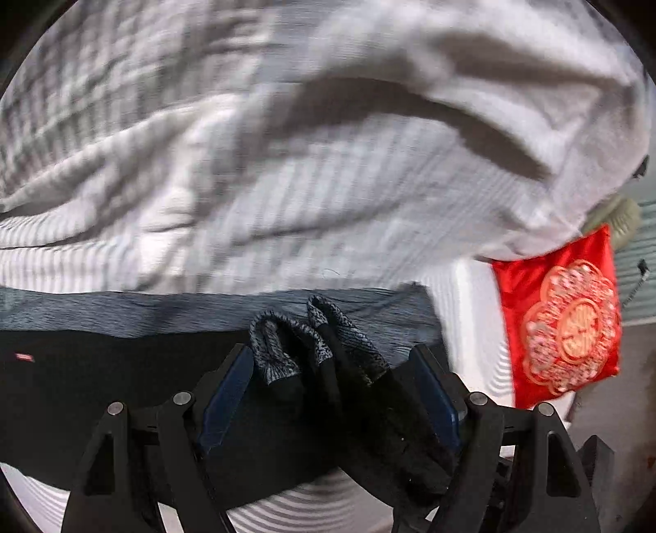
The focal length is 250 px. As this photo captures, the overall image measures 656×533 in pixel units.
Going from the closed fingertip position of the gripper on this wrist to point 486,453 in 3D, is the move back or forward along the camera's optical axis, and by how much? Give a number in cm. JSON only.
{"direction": "back", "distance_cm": 8.4}

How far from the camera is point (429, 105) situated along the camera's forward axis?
0.399ft

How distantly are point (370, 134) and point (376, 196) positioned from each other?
5.1 centimetres

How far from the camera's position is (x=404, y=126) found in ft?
0.448

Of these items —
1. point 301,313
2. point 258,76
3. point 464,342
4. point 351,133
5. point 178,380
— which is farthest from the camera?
point 464,342

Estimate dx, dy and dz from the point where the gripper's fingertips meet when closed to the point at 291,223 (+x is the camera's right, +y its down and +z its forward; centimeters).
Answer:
(-2.7, -7.4, 4.5)

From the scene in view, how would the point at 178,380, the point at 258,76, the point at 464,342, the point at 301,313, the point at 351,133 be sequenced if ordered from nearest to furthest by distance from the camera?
1. the point at 258,76
2. the point at 351,133
3. the point at 178,380
4. the point at 301,313
5. the point at 464,342

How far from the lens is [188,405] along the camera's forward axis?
65 mm

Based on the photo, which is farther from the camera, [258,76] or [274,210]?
[274,210]

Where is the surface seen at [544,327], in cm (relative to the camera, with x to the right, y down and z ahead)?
(48.1, 10.8, 41.4)

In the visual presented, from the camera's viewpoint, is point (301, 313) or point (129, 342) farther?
point (301, 313)

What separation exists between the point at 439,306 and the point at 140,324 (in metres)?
0.379

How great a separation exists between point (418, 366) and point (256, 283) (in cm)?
16.6

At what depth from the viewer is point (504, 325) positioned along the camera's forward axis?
1.536 feet

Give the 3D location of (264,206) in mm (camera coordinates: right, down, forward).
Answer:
(-46, -50, 165)

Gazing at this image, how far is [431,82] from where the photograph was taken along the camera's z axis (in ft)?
0.316

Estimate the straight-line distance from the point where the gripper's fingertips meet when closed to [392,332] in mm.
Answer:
185

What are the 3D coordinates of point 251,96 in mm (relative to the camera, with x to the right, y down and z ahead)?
(-47, -108, 116)

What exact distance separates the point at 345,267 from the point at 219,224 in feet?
0.411

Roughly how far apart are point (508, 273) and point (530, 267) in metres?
0.064

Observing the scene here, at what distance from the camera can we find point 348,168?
0.157m

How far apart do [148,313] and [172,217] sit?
0.092 m

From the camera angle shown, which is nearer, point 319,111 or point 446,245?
point 319,111

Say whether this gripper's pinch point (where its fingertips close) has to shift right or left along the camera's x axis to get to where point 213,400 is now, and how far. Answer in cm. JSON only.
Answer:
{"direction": "left", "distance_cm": 3.8}

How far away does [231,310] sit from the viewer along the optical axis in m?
0.220

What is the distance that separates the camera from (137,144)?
11.3 centimetres

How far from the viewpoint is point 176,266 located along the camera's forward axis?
0.624ft
